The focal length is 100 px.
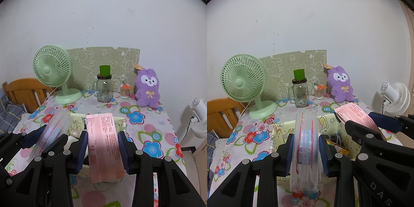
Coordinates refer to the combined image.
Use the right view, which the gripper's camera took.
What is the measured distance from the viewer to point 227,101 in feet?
1.636

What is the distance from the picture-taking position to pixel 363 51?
544mm

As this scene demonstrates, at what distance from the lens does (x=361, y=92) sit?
0.689m

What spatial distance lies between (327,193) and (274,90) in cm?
58.3

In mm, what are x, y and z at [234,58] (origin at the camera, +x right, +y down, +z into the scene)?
(-286, -182, 260)

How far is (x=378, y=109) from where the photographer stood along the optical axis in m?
0.811

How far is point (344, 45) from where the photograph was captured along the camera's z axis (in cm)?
51.5

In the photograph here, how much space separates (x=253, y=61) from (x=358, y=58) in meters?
0.618

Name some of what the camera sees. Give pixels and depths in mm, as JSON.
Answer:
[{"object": "purple plush bunny", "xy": [341, 84], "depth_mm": 501}, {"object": "yellow cartoon fabric box", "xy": [330, 122], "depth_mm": 271}, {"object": "green desk fan", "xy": [246, 86], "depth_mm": 319}]

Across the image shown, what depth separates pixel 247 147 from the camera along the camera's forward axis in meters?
0.281

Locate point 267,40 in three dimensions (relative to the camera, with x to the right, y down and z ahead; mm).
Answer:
(-237, -366, 431)

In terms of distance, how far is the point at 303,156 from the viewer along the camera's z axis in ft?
0.278

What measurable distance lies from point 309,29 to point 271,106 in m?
0.491

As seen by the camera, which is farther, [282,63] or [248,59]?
[282,63]

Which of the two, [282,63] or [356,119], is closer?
[356,119]

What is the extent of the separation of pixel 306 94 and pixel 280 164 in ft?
1.417

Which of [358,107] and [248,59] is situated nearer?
[358,107]

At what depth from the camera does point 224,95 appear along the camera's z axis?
1.629 feet
